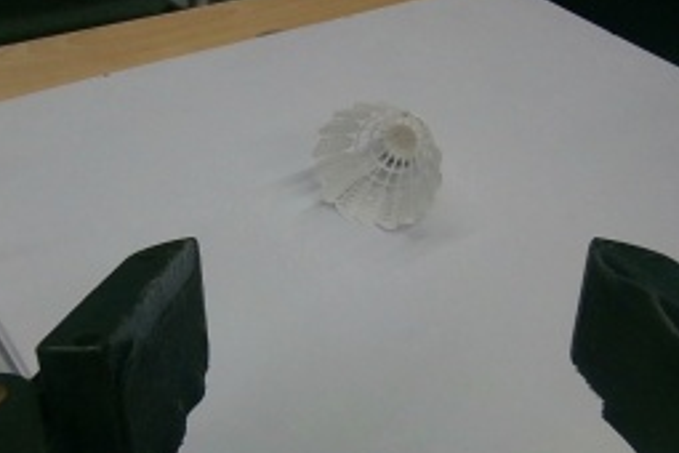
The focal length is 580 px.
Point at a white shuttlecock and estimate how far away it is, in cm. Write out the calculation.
Position in the image: (376, 155)
Edges: (315, 166), (438, 166)
Size in pixels = 438 - 315 = 123 px
Physical size ~ 6.2 cm
Depth = focal length * physical size / size in pixels = 580 * 6.2 / 123 = 29.2 cm
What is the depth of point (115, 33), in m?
0.437
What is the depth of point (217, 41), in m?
0.444
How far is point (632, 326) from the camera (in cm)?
8.6
